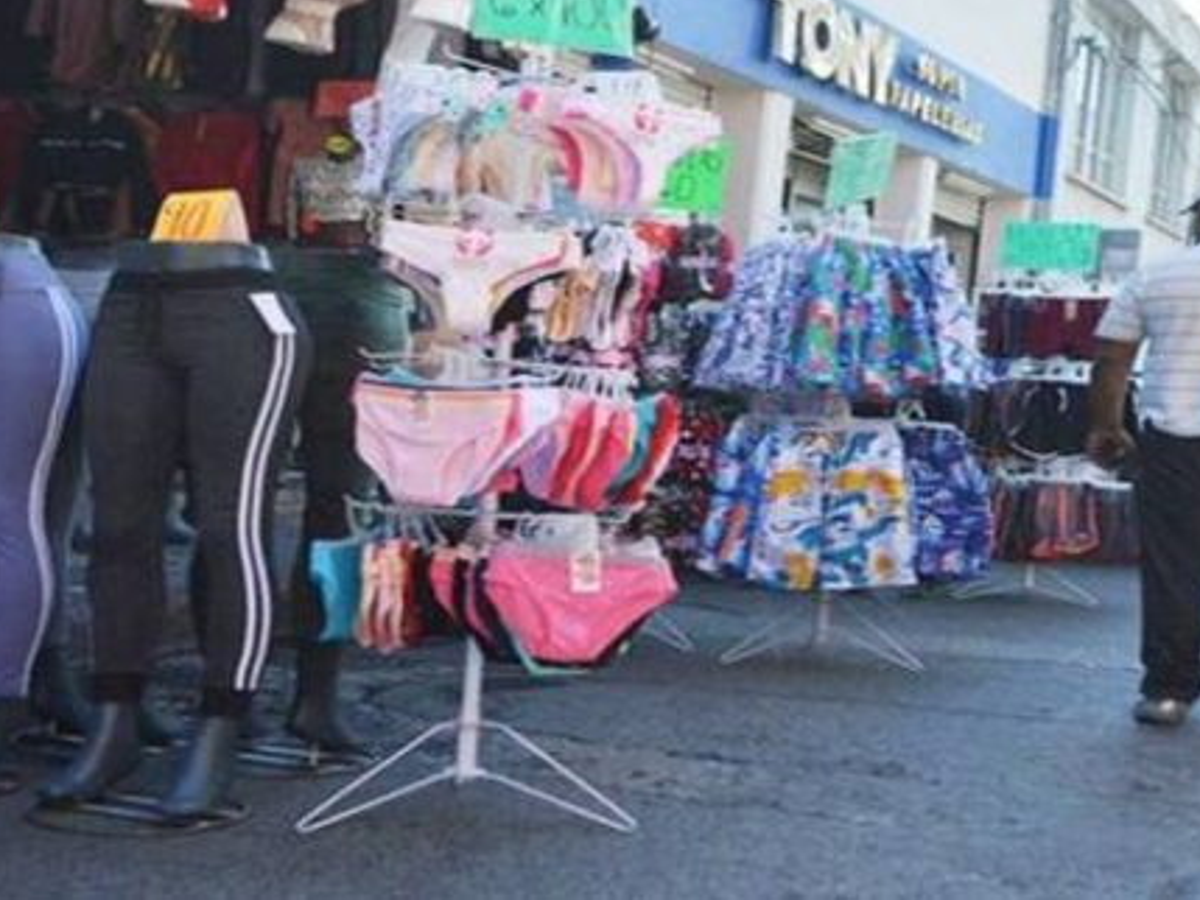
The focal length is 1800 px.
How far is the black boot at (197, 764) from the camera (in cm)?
400.8
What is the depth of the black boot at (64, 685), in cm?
459.8
